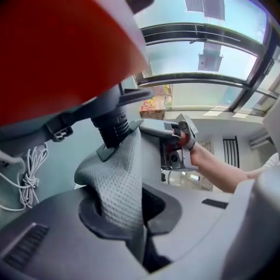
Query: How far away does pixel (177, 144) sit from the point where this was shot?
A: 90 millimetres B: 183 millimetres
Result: B
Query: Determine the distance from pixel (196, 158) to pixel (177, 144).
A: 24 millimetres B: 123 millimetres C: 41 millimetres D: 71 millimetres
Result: D
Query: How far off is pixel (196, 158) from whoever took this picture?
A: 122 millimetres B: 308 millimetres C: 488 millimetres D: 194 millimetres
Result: D
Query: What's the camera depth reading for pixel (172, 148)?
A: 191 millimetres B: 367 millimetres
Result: A
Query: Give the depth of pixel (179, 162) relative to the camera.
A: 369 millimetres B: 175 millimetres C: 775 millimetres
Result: B
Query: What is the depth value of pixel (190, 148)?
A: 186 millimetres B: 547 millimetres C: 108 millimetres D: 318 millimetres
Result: A
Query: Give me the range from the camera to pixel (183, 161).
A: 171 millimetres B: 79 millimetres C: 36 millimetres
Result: A
